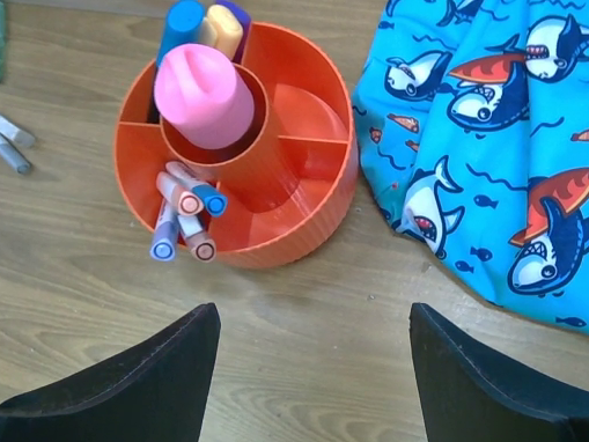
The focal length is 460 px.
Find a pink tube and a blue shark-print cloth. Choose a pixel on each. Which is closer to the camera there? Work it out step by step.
Pink tube: at (203, 96), depth ≈ 20.7 cm
Blue shark-print cloth: at (527, 107), depth ≈ 31.1 cm
Comparison: 20.7 < 31.1
Answer: pink tube
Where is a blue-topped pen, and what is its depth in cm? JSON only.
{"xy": [184, 17], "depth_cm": 22.6}
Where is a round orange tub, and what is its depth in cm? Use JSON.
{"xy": [287, 177], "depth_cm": 30.5}
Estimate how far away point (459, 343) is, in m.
0.106
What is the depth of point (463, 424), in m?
0.091
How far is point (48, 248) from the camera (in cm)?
37.9
